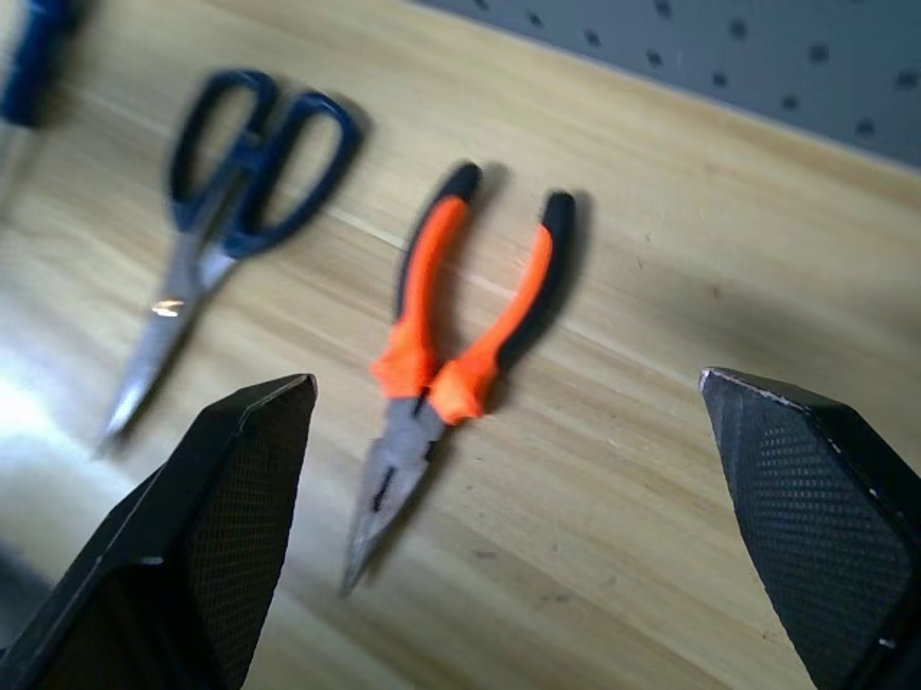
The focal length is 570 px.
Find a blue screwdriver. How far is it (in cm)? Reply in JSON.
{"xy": [52, 32], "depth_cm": 28.7}
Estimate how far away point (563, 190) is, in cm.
22.0
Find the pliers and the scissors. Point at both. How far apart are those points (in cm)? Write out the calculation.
Pliers: pixel (433, 398), depth ≈ 20.6 cm
Scissors: pixel (219, 212), depth ≈ 24.8 cm
Offset in the image plane ≈ 12.3 cm
Depth offset = 24.8 - 20.6 = 4.2 cm
Total distance = √(offset in the image plane² + depth offset²) = √(12.3² + 4.2²) = 13.0 cm
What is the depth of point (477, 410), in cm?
20.2
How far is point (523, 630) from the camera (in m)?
0.196
